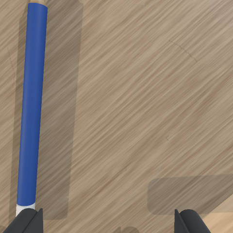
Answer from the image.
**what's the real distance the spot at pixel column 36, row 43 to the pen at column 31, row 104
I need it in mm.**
31

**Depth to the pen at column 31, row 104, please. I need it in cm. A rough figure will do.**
12

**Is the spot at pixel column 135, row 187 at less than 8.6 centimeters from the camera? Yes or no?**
no

